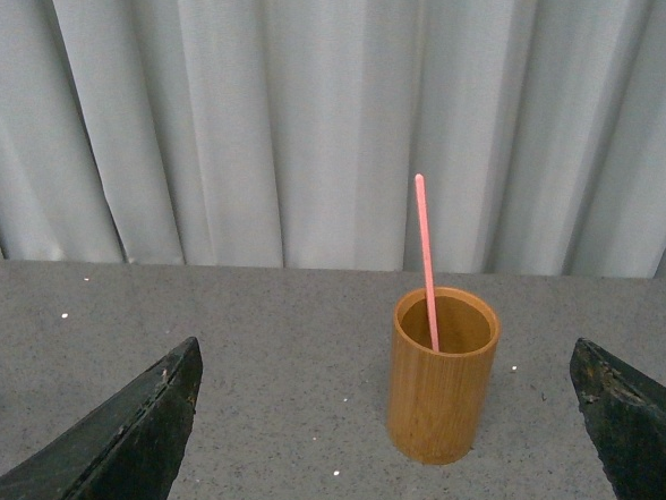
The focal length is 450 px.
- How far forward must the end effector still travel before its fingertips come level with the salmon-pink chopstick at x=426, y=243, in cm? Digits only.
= 24.9
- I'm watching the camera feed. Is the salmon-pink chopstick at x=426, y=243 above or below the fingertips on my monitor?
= above
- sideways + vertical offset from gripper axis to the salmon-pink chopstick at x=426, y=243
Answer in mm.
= right 62 / down 113
